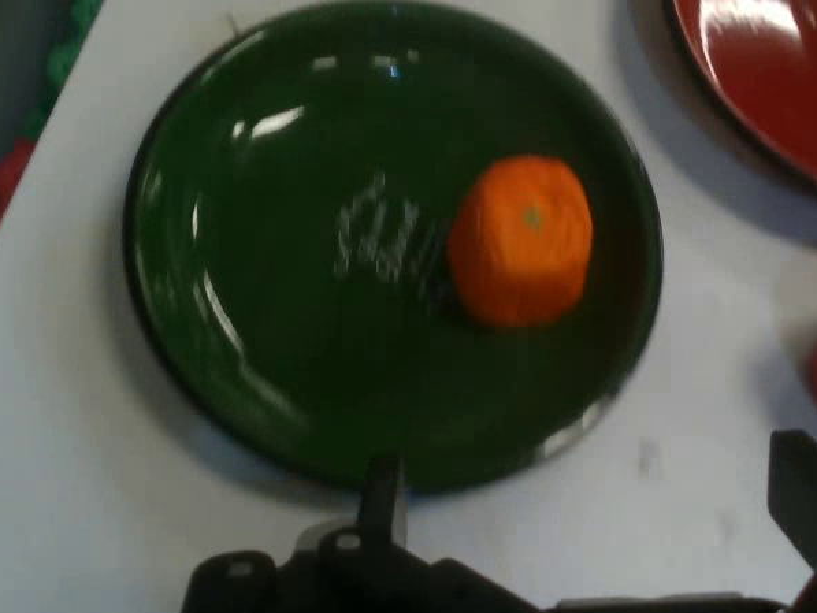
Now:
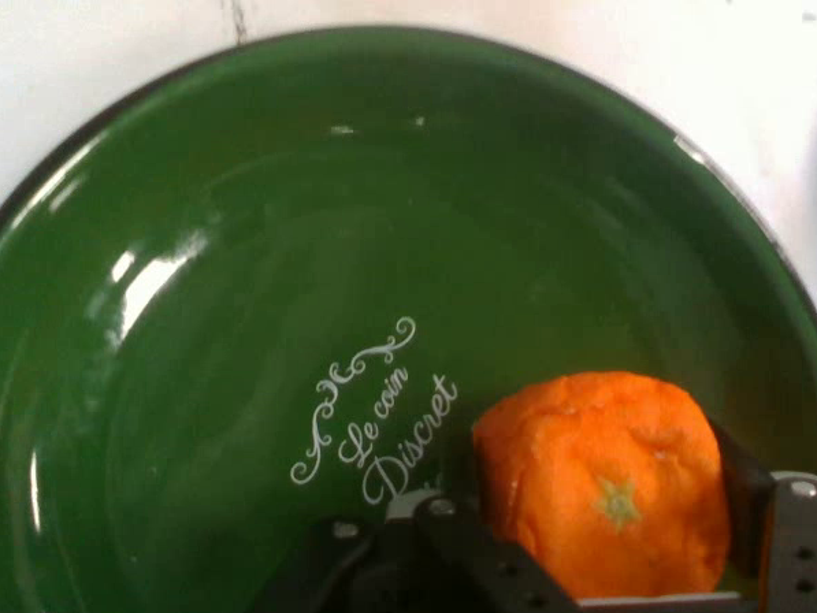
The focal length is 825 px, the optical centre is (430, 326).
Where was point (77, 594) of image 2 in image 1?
[234, 349]
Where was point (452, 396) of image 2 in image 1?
[415, 211]
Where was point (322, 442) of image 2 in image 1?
[347, 250]
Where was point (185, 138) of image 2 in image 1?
[227, 91]
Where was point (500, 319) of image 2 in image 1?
[433, 164]
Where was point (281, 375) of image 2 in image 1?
[313, 219]
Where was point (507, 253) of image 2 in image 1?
[428, 125]
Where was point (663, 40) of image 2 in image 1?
out of view
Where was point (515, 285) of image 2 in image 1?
[437, 142]
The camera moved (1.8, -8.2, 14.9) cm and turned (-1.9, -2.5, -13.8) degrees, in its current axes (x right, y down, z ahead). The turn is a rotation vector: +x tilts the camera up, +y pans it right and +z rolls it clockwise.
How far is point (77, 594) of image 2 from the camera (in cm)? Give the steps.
Match in image 1: (234, 349)
Lens distortion: small
With the camera's turn undone = (234, 349) rotated by (1.9, 2.5, 13.8) degrees = (275, 279)
Parallax in y = 279 - 594 = -315 px
Pixels from centre = 279 - 326 = -47 px
Depth = (focal length · move down - pixels from centre · move ahead) / parallax = (825 · (-8.2) - (-47) · 14.9) / (-315) = (-6765 - (-700.3)) / (-315) = -6064.7 / (-315) = 19.3 cm
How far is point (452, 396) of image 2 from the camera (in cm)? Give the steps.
Match in image 1: (415, 211)
Lens distortion: small
With the camera's turn undone = (415, 211) rotated by (1.9, 2.5, 13.8) degrees = (482, 187)
Parallax in y = 187 - 396 = -209 px
Pixels from centre = 187 - 326 = -139 px
Depth = (focal length · move down - pixels from centre · move ahead) / parallax = (825 · (-8.2) - (-139) · 14.9) / (-209) = (-6765 - (-2071.1)) / (-209) = -4693.9 / (-209) = 22.5 cm
